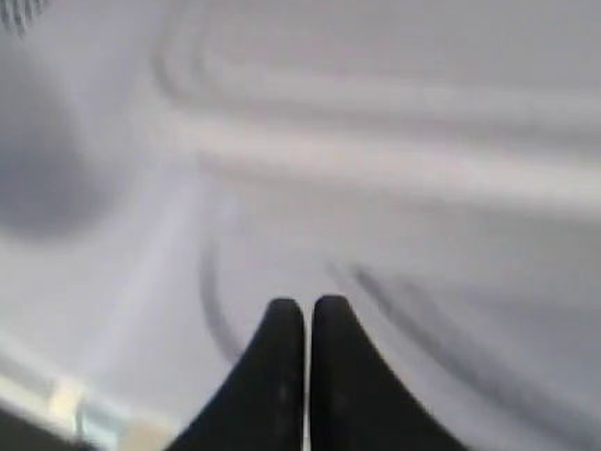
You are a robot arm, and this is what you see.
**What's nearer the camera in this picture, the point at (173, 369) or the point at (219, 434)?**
the point at (219, 434)

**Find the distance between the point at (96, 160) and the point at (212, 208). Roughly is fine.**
36 millimetres

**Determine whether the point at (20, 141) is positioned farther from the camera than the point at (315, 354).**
yes

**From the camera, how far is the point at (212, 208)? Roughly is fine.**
206 millimetres

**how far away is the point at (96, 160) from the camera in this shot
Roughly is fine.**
195 millimetres

